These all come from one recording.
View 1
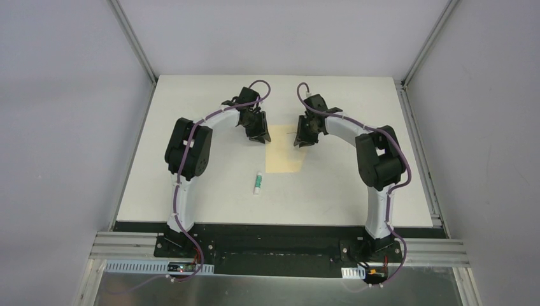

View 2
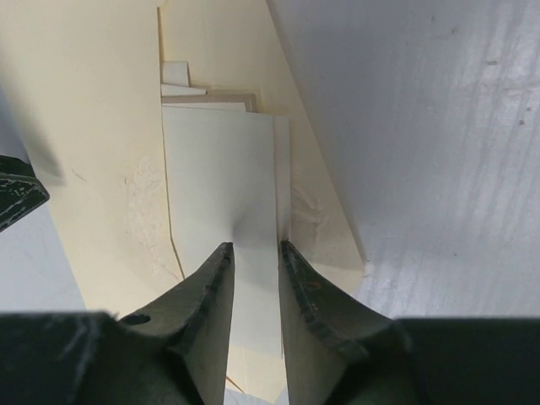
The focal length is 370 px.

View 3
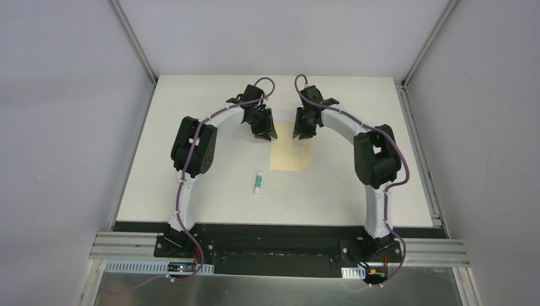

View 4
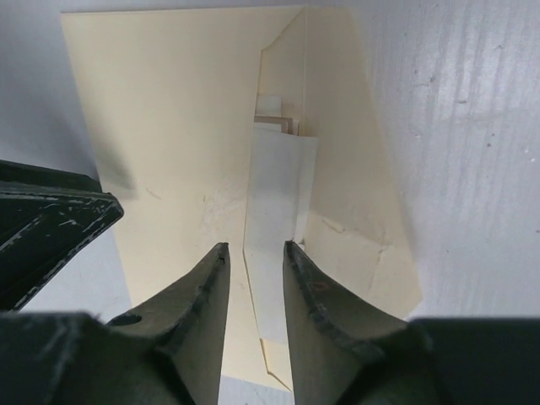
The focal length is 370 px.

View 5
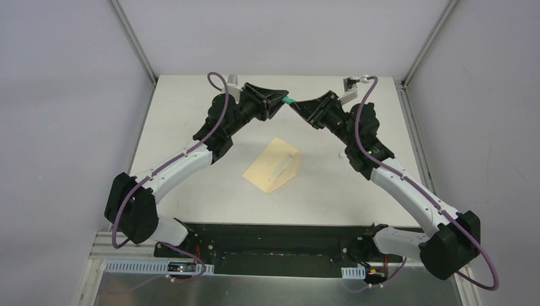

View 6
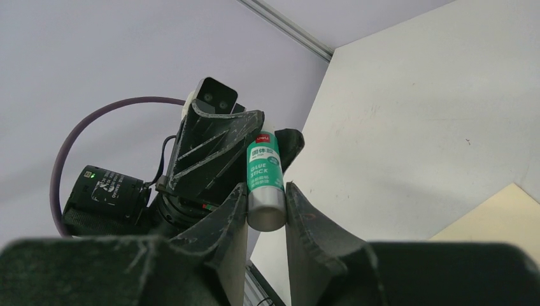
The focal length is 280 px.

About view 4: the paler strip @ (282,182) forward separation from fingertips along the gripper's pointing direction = 33 mm
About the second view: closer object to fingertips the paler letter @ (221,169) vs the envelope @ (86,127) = The paler letter
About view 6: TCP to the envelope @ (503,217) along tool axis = 73 mm
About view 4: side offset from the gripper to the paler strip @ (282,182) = 12 mm to the right
